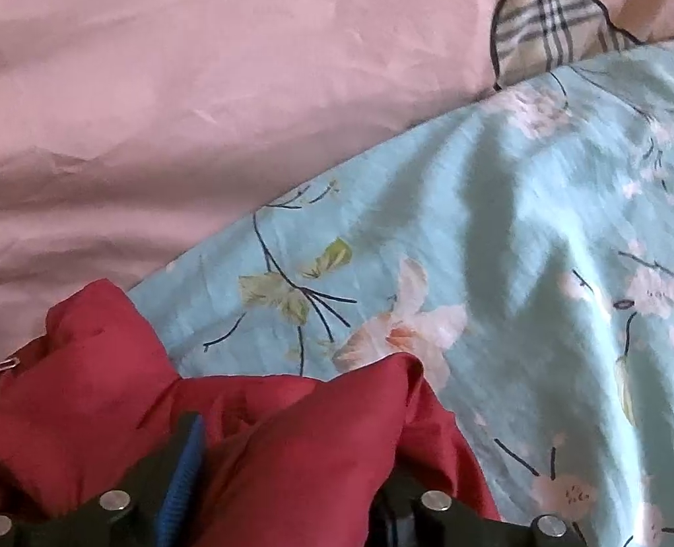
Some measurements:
Prompt: Does pixel <354, 447> or pixel <546, 468> sit farther from the camera?
Response: Pixel <546, 468>

Prompt: Does pixel <138, 287> or pixel <65, 363> sit farther from the camera?
Response: Pixel <138, 287>

Prompt: Does pixel <294, 480> or pixel <498, 161> sit farther from the camera?
Response: Pixel <498, 161>

Prompt: So how far away from us is pixel <568, 512> in this picture, in centimetres?
Response: 10.8 cm

